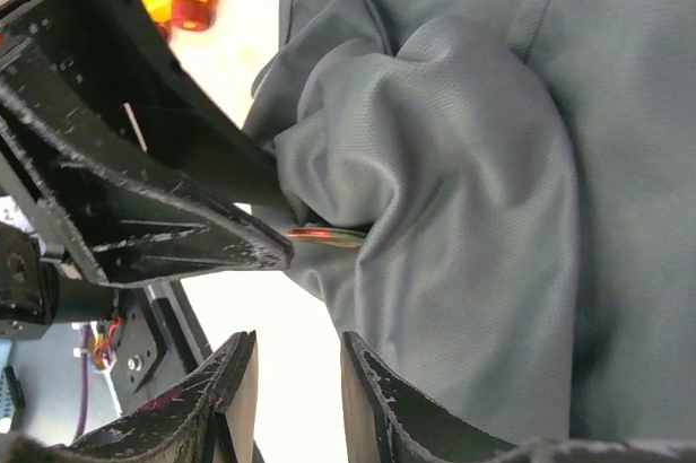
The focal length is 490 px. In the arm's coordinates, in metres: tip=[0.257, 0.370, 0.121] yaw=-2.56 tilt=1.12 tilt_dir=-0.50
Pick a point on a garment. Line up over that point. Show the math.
Garment: pixel (542, 138)
Spot straight below the gripper: (403, 332)
Error right in the picture ≈ 0.055 m
Error up in the picture ≈ 0.065 m
Picture right, in the arm's axes = (cos(yaw), sin(yaw)) = (cos(-2.56), sin(-2.56)) = (-0.836, -0.549)
Picture up, in the arm's axes = (-sin(yaw), cos(yaw)) = (0.549, -0.836)
Move = error right × picture right + error up × picture up = 0.055 × (-0.836, -0.549) + 0.065 × (0.549, -0.836) = (-0.010, -0.085) m
Target = tip + move = (0.257, 0.370) + (-0.010, -0.085) = (0.247, 0.285) m
Distance to move = √((-0.010)² + (-0.085)²) = 0.086 m
Lined up to begin with (within 0.02 m)? 0.086 ≥ 0.02, so no
